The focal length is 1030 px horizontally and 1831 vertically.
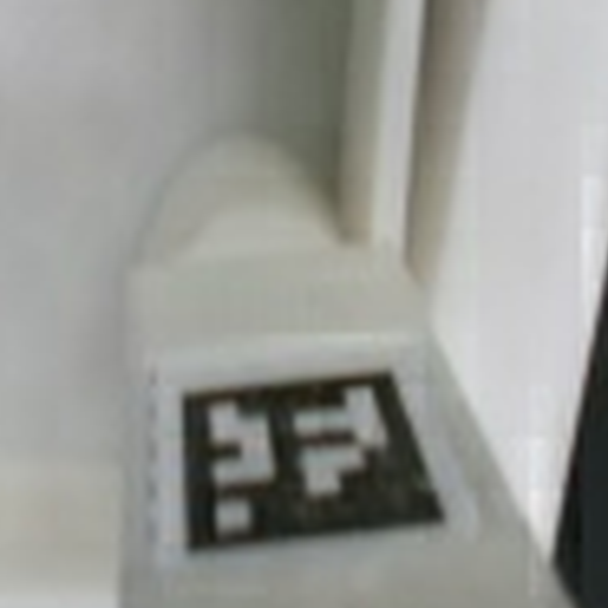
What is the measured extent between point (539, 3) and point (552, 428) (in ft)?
0.097

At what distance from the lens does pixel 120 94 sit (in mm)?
145

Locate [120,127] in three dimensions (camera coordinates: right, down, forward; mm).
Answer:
(-26, -14, 145)

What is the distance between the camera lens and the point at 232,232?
135mm

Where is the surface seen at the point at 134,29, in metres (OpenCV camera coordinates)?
(-0.024, -0.022, 0.143)

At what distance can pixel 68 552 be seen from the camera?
0.134 m

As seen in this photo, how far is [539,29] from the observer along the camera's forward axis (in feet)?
0.393

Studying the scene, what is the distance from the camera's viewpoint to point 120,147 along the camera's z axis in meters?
0.146

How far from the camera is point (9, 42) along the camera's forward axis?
0.142 meters

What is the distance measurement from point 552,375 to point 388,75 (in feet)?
0.094

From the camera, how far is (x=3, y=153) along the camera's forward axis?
0.144 metres

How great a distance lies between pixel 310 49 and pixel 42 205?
4.0 cm

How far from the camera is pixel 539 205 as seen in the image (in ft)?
0.404

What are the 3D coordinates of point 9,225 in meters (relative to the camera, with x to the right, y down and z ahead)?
(-0.042, -0.006, 0.146)

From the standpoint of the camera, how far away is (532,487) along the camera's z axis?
0.129 metres

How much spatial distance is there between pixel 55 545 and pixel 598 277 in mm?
72
